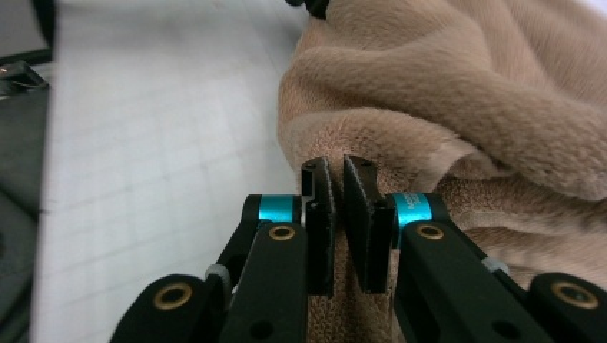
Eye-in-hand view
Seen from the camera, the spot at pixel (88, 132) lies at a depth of twenty-two centimetres.
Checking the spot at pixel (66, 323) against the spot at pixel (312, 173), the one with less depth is the spot at pixel (312, 173).
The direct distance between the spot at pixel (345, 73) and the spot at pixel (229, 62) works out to fourteen centimetres.
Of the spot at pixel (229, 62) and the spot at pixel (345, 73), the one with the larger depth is the spot at pixel (229, 62).
